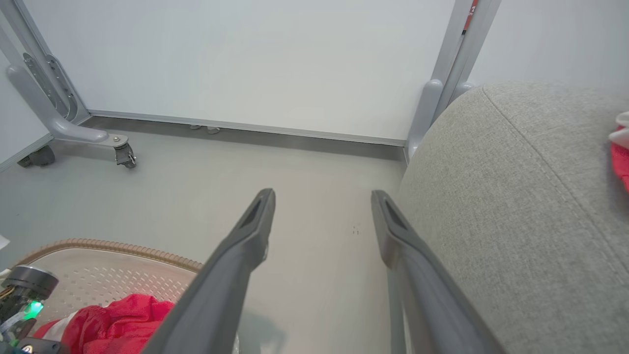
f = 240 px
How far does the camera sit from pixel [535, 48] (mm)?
around 447 millimetres
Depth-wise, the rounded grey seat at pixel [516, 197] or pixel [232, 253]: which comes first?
pixel [232, 253]
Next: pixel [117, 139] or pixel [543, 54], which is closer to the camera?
pixel [543, 54]
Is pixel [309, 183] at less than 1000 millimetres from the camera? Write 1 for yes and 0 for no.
1
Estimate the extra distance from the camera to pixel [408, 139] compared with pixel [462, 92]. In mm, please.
around 86 millimetres
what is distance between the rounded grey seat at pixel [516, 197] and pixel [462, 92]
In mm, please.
around 441 millimetres
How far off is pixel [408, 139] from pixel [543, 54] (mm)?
around 301 millimetres
